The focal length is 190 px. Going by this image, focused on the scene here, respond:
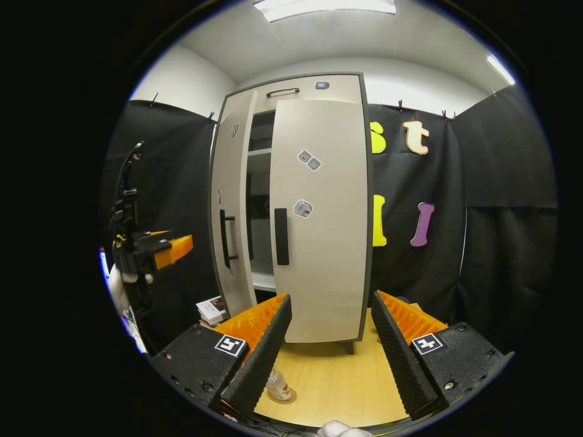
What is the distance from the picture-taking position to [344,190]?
1.361 feet

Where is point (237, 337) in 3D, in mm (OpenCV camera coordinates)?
(-36, 74, 79)

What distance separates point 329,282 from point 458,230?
0.895m

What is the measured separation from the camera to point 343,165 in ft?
1.347

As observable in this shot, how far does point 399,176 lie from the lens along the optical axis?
82.2cm

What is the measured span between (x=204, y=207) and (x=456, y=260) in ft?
5.364

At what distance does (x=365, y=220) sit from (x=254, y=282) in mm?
366

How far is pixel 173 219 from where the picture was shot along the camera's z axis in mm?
954

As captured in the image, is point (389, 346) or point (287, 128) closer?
point (389, 346)

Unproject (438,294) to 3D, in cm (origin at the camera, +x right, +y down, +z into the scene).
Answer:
(88.2, 52.3, 75.6)

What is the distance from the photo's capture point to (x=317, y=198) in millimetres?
427

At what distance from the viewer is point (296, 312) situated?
44.4 centimetres

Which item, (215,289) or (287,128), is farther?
(215,289)

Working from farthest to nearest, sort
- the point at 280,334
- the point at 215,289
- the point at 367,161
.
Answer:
the point at 215,289 > the point at 367,161 > the point at 280,334

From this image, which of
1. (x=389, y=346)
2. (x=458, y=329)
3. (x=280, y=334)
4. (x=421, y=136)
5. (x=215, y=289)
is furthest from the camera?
(x=215, y=289)

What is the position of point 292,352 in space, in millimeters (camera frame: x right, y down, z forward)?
(-28, 516, 465)

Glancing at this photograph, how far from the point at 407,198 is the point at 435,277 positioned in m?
0.571

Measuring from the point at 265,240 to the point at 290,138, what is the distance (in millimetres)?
431

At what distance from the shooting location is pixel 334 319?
43.1cm

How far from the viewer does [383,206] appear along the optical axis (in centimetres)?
86.2

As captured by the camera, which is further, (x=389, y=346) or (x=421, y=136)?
(x=421, y=136)

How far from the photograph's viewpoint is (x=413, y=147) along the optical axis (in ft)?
2.547

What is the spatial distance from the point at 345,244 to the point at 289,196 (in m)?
0.187
